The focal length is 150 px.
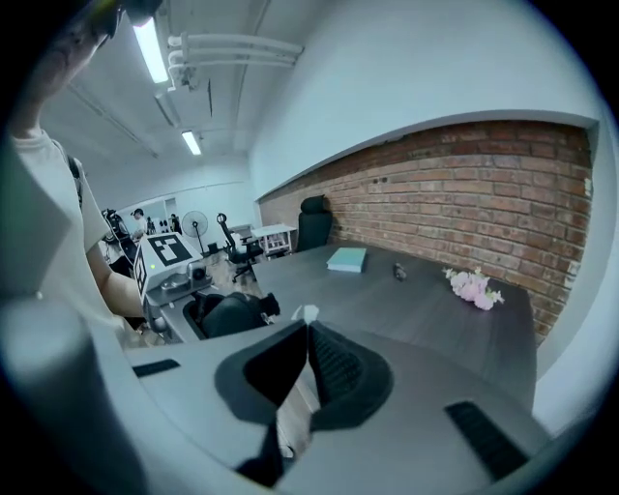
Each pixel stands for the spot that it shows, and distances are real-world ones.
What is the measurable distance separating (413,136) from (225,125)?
378.9 cm

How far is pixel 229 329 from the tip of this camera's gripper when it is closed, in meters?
0.08

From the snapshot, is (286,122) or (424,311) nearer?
(424,311)

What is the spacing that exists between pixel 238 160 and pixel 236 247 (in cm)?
347.8

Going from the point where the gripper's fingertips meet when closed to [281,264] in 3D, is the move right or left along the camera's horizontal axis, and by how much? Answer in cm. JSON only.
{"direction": "left", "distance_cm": 17.0}

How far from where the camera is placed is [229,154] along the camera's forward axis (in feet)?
12.35

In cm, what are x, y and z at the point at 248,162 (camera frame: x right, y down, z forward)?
(-203.0, -273.3, 403.2)

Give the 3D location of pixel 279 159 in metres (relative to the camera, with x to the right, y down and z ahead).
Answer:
(-0.457, -1.250, 1.818)

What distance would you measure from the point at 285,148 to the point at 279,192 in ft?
3.25

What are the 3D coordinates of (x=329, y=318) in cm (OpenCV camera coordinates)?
(5.2, 21.0, 40.8)

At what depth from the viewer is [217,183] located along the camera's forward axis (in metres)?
3.77

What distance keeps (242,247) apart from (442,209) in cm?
242.6

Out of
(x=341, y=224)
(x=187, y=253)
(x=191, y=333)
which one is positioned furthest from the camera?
(x=341, y=224)

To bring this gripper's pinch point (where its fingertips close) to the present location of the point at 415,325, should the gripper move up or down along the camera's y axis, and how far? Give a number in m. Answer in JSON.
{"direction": "down", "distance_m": 0.157}

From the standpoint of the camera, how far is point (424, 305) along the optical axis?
1.236 feet

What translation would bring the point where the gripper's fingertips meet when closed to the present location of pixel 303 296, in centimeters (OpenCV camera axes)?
(-2.5, 12.8, 42.6)

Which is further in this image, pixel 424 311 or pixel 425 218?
pixel 425 218

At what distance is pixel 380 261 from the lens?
0.73m

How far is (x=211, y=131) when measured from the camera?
2.48 metres

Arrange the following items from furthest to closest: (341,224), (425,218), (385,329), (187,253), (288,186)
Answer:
(288,186) > (341,224) > (425,218) > (385,329) > (187,253)

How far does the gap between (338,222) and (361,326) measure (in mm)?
1025

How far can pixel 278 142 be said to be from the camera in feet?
5.73

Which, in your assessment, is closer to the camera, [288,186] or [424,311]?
[424,311]

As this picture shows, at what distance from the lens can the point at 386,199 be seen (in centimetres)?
82.2

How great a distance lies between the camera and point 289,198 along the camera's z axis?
7.032 feet

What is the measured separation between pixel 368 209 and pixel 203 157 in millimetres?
5159

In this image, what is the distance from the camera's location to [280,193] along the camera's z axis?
2459mm
